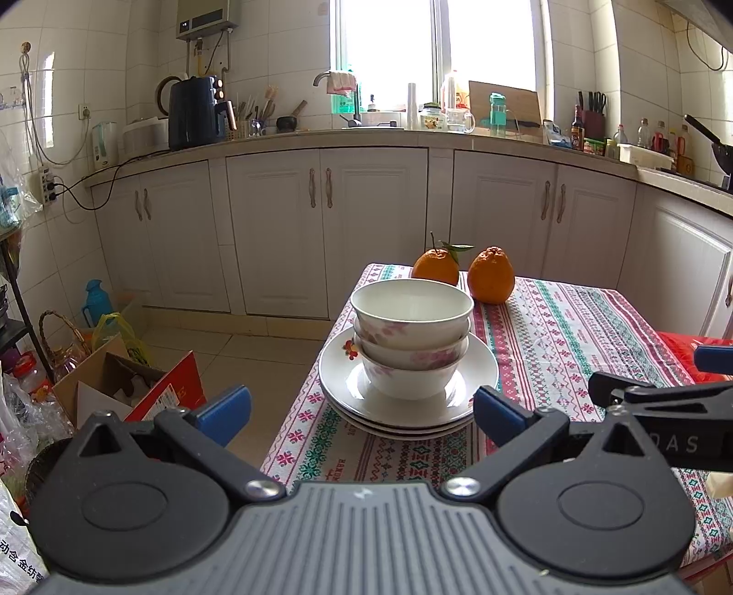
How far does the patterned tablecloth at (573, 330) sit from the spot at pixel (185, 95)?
1.475 meters
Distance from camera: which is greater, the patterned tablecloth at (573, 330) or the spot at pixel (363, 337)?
The patterned tablecloth at (573, 330)
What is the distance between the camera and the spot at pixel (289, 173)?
1.143 meters
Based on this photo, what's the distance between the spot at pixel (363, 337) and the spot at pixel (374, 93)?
1.590 meters
